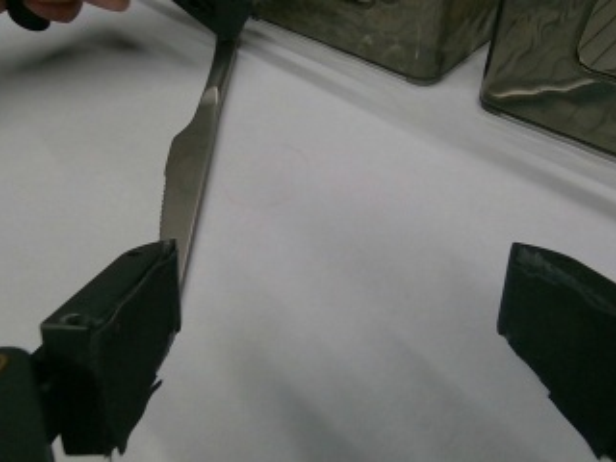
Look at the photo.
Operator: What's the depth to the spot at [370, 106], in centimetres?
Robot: 20.2
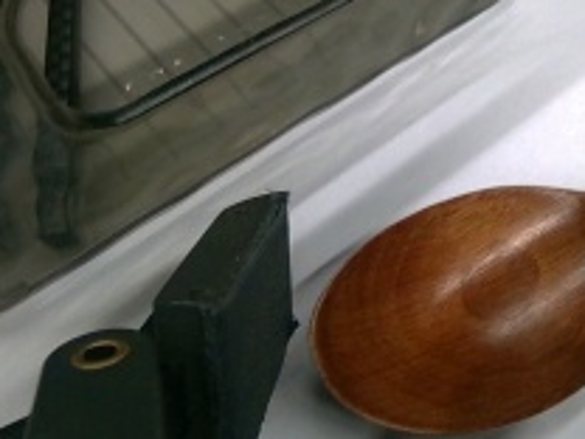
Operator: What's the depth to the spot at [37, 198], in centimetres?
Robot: 10.3
